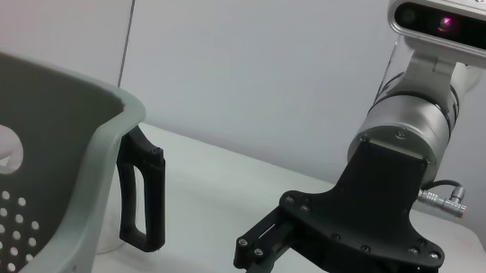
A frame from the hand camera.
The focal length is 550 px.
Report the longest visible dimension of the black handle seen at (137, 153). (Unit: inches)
4.0in
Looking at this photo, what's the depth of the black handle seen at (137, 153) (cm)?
44.1cm
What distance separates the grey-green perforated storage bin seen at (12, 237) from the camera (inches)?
11.8in
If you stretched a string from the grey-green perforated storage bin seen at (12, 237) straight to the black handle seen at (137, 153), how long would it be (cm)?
16.0cm
